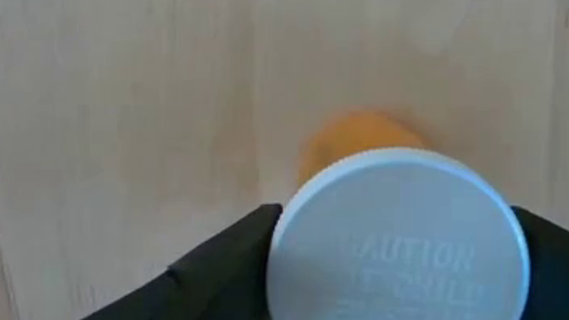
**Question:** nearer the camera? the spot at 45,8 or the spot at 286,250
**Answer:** The spot at 286,250 is nearer the lens.

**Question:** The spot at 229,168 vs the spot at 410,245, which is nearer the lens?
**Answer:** The spot at 410,245, by the look of it.

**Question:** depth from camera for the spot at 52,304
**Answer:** 17.1 cm from the camera.

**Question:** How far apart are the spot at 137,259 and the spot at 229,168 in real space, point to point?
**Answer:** Straight line: 4.0 cm.

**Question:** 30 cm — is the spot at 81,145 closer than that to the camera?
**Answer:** yes

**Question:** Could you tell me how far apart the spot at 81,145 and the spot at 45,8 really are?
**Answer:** About 3.9 cm.

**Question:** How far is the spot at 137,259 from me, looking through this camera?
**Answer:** Looks like 16.8 cm.

